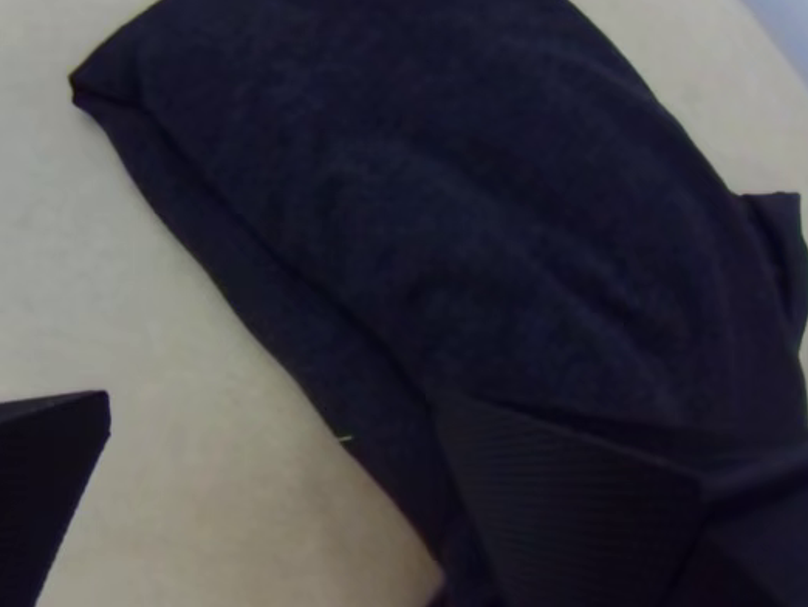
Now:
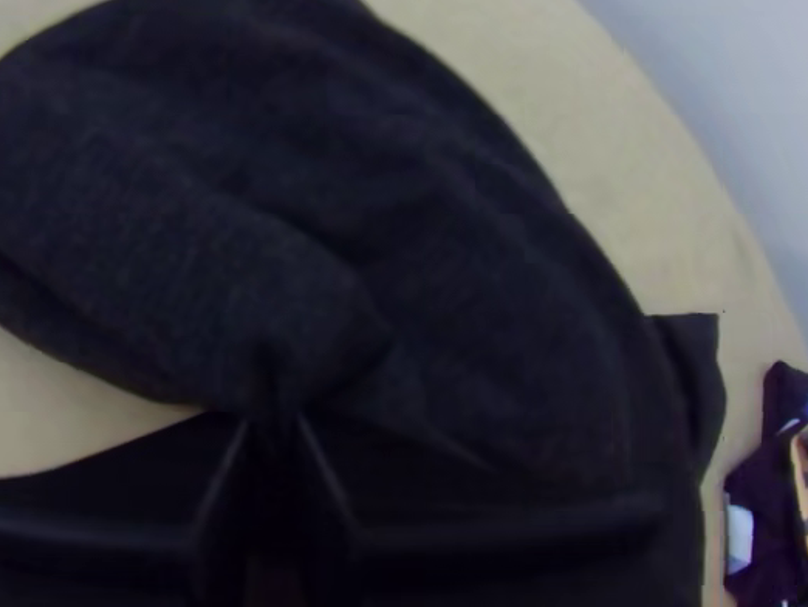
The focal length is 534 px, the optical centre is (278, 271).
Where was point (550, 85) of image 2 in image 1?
[640, 2]
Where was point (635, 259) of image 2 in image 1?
[727, 155]
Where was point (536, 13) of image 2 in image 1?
out of view
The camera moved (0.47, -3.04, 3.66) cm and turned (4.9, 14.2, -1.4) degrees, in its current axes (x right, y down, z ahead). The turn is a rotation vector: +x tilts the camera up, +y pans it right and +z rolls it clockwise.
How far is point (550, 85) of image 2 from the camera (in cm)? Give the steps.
Same point in image 1: (640, 2)
Lens distortion: too large to triangulate
Depth ≈ 24.3 cm
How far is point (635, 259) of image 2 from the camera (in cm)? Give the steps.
Same point in image 1: (727, 155)
Lens distortion: too large to triangulate
Depth ≈ 22.0 cm
